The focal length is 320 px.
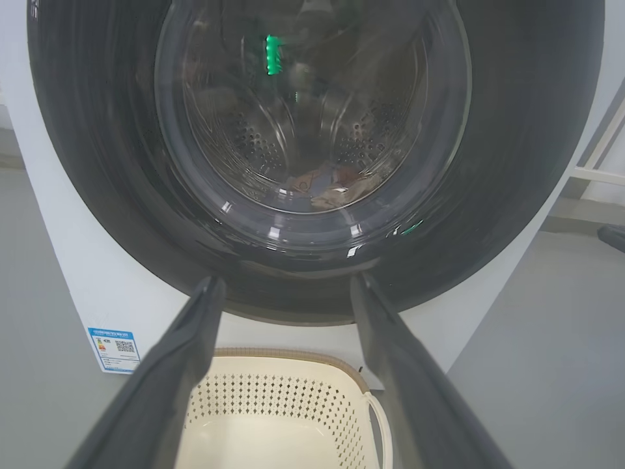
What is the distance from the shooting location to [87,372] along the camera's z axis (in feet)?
1.690

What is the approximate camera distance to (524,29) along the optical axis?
241 mm

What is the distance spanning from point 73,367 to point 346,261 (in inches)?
20.25

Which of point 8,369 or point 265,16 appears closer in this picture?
point 265,16

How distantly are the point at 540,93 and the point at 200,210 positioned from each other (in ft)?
1.097

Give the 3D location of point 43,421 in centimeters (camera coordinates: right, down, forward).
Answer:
(-40.3, 28.1, 44.1)

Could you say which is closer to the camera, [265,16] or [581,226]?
[265,16]

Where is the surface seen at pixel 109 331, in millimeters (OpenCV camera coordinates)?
(-296, 143, 445)

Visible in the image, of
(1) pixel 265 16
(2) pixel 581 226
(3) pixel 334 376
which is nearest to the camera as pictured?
(1) pixel 265 16

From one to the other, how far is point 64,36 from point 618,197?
200.4 centimetres

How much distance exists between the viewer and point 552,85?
255 mm

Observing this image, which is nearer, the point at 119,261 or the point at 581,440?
the point at 119,261

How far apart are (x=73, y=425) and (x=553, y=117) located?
0.702 meters

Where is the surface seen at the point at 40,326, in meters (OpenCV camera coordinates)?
(-0.515, 0.175, 0.562)

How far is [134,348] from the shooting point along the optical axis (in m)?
0.468

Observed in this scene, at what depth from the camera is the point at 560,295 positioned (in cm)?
92.7

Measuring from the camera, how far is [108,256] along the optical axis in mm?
373

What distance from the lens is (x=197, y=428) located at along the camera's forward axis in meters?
0.468

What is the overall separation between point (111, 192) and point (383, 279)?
11.71 inches

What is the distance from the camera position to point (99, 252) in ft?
1.211

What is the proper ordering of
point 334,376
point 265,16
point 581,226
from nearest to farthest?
1. point 265,16
2. point 334,376
3. point 581,226

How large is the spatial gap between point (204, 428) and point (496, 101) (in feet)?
1.837

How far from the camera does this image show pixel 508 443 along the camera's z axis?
1.697 feet
